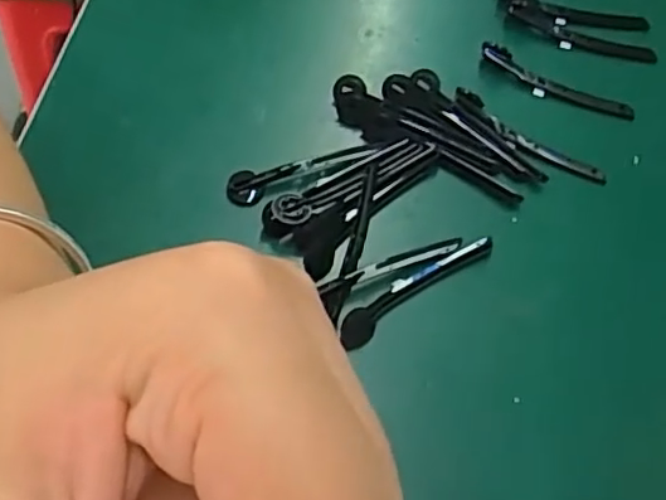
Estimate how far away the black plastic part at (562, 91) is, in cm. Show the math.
Edge pixels: (480, 49), (632, 120)
True size ≈ 7.6 cm
Apparent size = √((632 - 480)² + (120 - 49)²) = 168 px
Focal length ≈ 730 px
Depth = focal length · true size / apparent size = 730 · 7.6 / 168 = 33.0 cm
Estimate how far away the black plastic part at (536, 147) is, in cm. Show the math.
Edge pixels: (454, 96), (600, 184)
True size ≈ 7.4 cm
Apparent size = √((600 - 454)² + (184 - 96)²) = 170 px
Depth = focal length · true size / apparent size = 730 · 7.4 / 170 = 31.8 cm
